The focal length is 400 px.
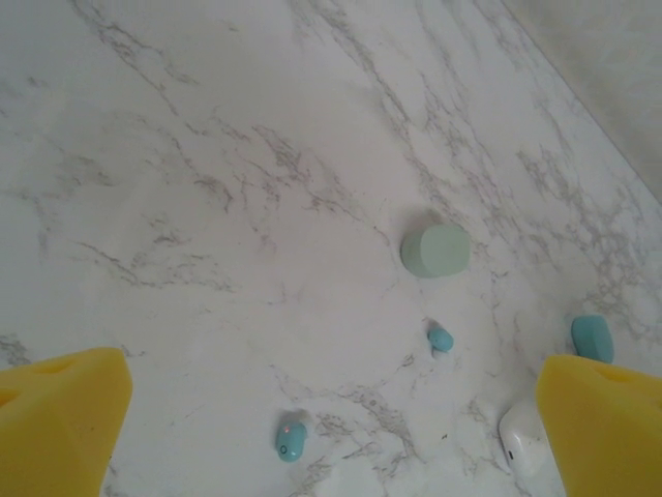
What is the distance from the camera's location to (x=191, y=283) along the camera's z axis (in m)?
0.226

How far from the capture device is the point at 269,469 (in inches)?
9.32

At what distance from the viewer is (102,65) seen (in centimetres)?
21.5

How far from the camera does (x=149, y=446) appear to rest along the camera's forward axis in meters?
0.203

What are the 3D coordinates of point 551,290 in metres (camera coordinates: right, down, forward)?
(0.247, 0.047, 0.443)

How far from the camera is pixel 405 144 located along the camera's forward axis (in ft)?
1.115

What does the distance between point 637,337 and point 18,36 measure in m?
0.723

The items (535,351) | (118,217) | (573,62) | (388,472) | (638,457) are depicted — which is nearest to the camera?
(638,457)

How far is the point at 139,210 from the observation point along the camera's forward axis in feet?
0.706

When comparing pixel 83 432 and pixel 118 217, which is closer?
pixel 83 432

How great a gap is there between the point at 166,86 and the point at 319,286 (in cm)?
15.4

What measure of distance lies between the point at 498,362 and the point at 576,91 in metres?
0.434

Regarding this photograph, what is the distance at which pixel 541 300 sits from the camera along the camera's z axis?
428mm

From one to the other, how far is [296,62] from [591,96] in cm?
50.8

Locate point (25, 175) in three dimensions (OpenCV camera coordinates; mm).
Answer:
(-144, -34, 189)

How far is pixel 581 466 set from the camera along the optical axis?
82 millimetres

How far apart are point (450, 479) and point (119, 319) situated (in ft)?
0.907

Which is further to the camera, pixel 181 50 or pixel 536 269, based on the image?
pixel 536 269

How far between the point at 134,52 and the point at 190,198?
87mm

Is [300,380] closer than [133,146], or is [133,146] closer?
[133,146]

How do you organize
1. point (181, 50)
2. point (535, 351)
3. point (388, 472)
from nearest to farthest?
point (181, 50), point (388, 472), point (535, 351)

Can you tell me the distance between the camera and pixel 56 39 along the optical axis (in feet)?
0.669

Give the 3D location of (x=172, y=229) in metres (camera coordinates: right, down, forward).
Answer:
(-0.087, -0.010, 0.224)
